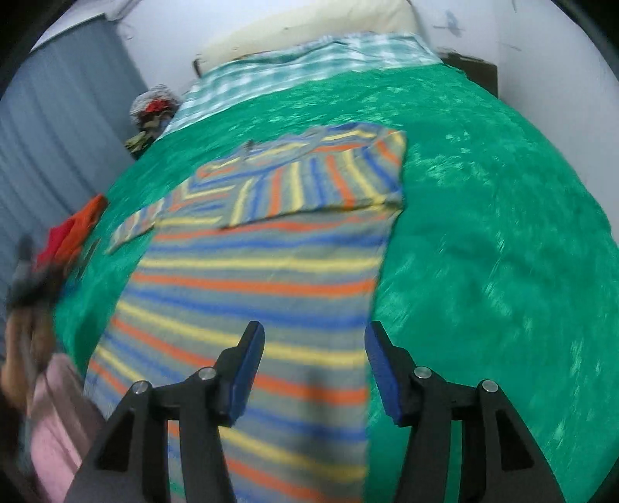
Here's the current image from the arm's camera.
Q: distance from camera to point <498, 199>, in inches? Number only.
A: 7.5
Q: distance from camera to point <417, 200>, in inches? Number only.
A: 9.1
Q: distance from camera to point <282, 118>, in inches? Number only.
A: 20.8
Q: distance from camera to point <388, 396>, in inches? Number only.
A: 3.0
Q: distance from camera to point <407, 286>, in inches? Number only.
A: 7.2
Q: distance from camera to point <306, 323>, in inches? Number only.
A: 7.6
